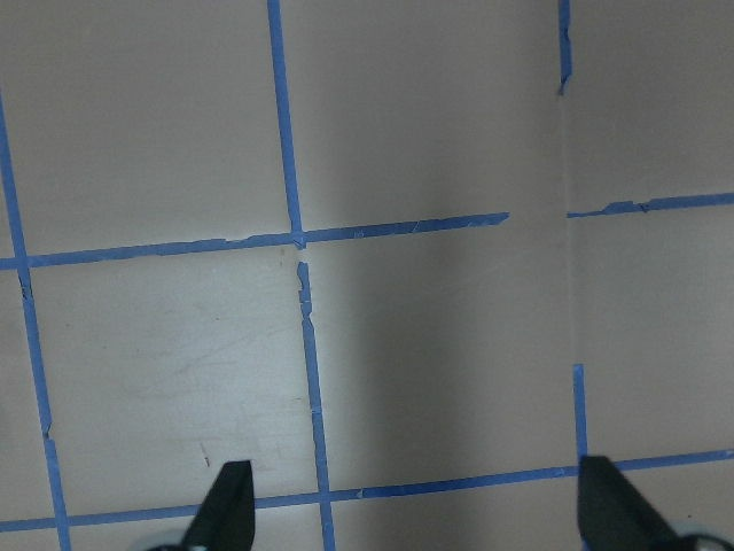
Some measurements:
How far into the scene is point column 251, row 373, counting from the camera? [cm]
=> 47.6 cm
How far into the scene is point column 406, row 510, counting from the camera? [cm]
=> 49.4 cm
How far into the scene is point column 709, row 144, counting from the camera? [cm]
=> 46.8 cm
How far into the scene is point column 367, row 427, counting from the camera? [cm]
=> 48.5 cm
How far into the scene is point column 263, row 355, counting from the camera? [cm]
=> 47.5 cm
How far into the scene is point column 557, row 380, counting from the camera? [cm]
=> 48.6 cm
